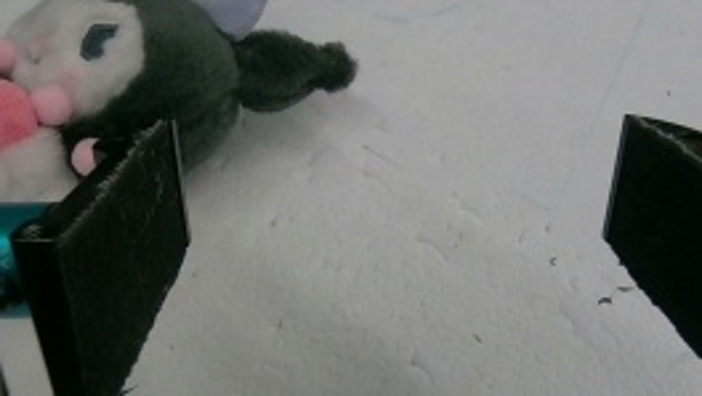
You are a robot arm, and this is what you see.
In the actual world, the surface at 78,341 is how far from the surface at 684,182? They're about 9.0 cm apart.
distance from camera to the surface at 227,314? Looks like 16.1 cm.
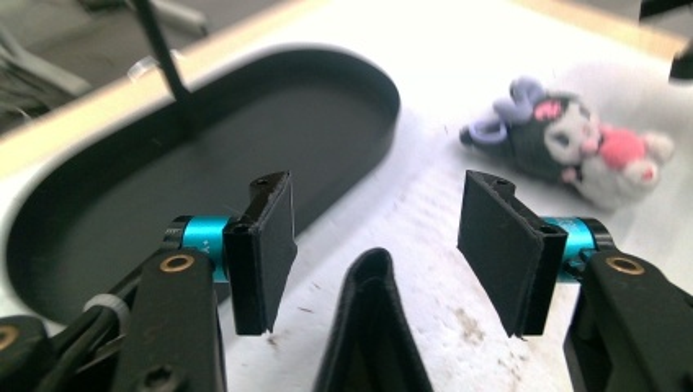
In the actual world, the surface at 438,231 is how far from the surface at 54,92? They're about 162.1 cm apart.
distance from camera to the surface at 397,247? Looks like 24.4 cm.
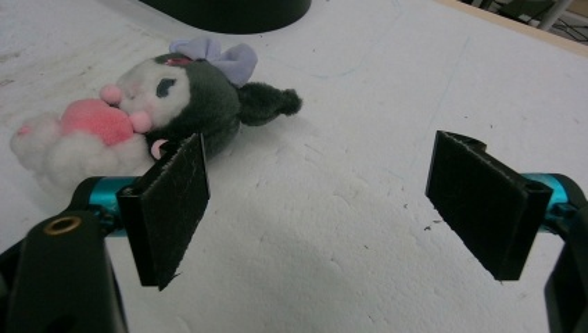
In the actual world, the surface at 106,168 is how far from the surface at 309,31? They're about 21.8 cm apart.
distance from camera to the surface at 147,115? Looks like 13.8 cm.
